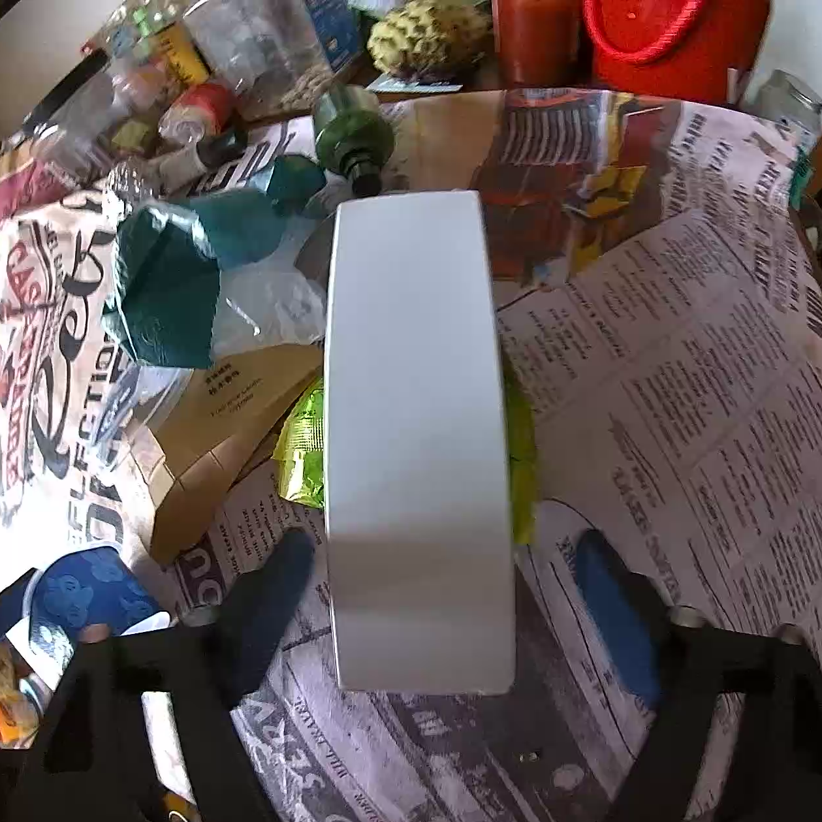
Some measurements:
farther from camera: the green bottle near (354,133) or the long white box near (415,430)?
The green bottle.
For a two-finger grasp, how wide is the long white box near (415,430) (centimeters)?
About 4.9 cm.
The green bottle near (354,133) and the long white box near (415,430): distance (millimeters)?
About 150 mm.
